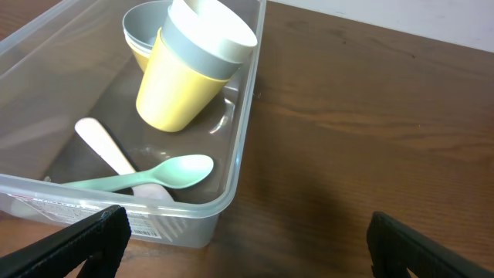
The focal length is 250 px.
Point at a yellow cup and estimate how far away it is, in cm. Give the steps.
Location: (177, 91)
Endpoints: (146, 70), (200, 111)
Size in the image = sqrt((200 - 146)**2 + (111 - 70)**2) = 68 px
Real size ~ 6.1 cm
Distance = focal length * real size / size in the image = 250 * 6.1 / 68 = 22.4 cm
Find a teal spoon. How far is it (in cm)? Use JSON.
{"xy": [184, 170], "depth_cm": 24.0}
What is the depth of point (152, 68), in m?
0.22
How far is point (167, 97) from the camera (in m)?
0.23
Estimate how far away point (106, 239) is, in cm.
8.5
